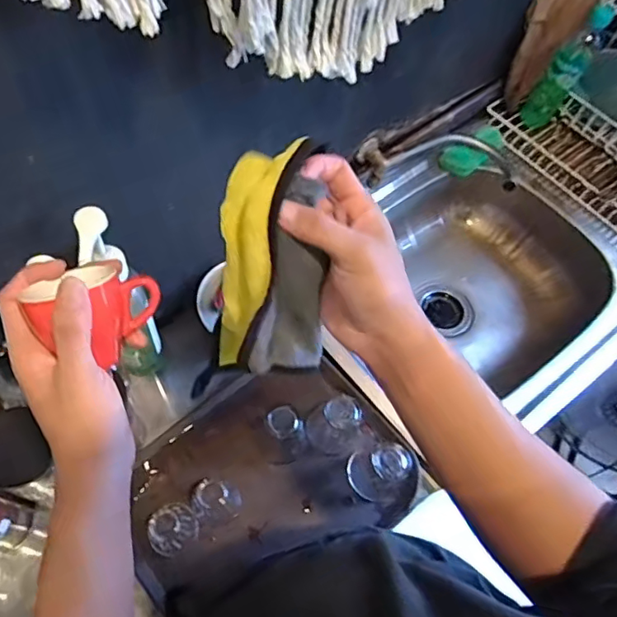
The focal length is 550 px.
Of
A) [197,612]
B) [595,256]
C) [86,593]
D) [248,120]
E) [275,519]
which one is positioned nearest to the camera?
[86,593]

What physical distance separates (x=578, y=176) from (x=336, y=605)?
3.030 feet

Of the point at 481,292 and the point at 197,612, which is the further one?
the point at 481,292

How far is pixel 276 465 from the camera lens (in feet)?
2.55

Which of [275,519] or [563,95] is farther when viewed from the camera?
[563,95]

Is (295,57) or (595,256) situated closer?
(295,57)

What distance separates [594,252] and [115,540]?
3.084 feet

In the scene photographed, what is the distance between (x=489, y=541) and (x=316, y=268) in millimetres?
246

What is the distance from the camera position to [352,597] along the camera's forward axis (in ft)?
1.18

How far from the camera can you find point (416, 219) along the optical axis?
3.619 feet

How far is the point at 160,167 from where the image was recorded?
1.991 feet

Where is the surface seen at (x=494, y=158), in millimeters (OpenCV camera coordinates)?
(324, -263, 1027)

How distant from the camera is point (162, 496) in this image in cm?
74.5

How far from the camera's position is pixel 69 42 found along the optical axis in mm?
434

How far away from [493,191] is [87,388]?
3.155 ft

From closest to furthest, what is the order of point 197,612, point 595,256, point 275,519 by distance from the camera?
1. point 197,612
2. point 275,519
3. point 595,256

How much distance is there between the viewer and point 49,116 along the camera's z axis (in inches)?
18.25

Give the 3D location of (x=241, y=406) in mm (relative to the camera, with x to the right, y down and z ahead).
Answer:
(-100, 144, 785)

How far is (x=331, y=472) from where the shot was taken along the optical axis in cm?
78.4

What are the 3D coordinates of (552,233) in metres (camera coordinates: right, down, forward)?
(0.433, -0.133, 1.047)

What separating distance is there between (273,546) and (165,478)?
0.18 meters

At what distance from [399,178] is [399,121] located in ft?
0.41

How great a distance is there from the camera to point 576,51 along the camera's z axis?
968 mm
